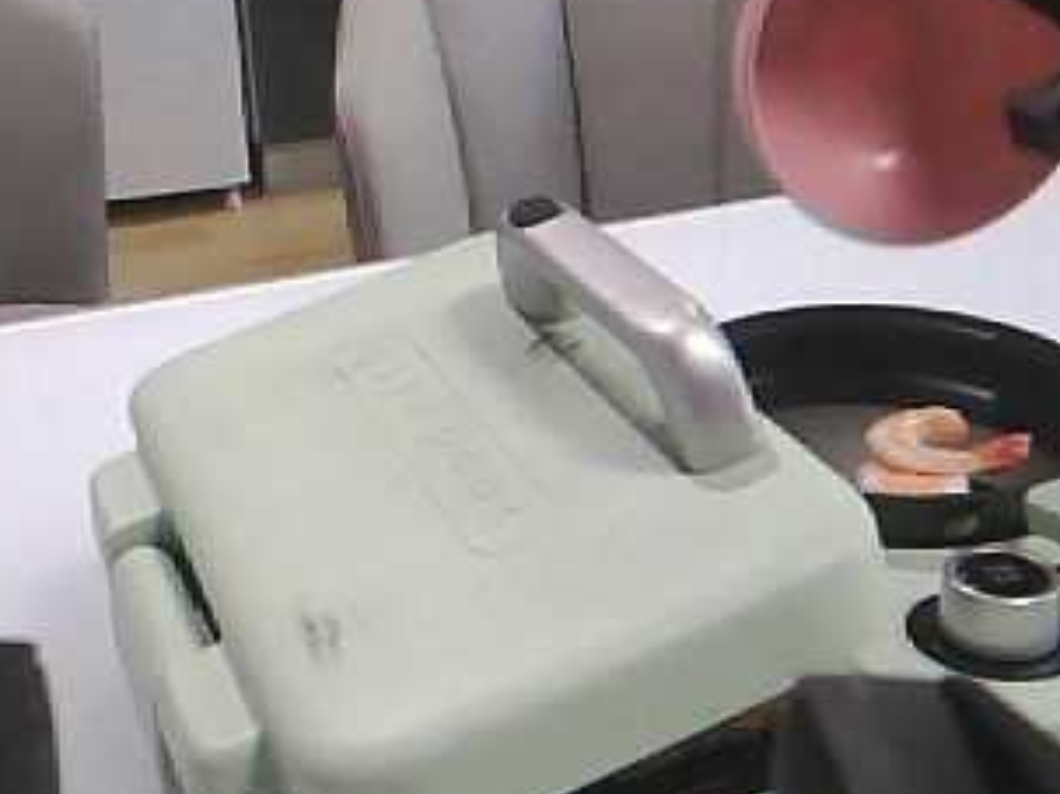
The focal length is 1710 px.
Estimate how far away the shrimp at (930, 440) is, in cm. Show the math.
Physical span ≈ 5.5 cm
Edge pixels: (869, 440), (1030, 440)
Apparent span = 1030 − 869 = 161 px
Distance = focal length × physical span ÷ apparent span = 1710 × 5.5 ÷ 161 = 58.4 cm
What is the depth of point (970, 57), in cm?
61.8
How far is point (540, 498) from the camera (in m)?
0.470
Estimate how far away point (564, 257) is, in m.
0.514
